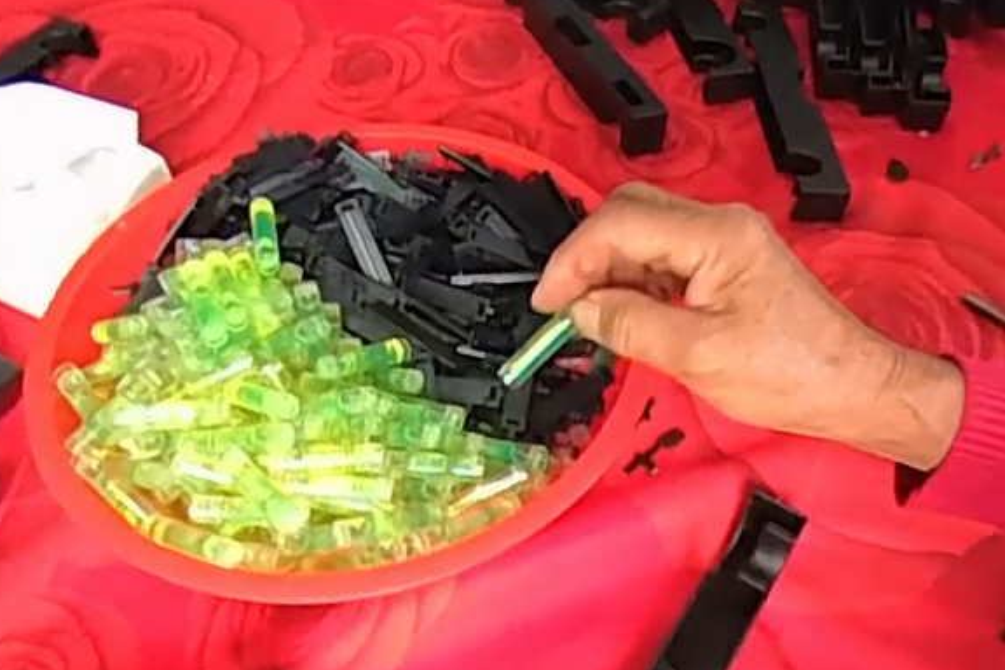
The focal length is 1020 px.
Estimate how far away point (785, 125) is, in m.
0.613
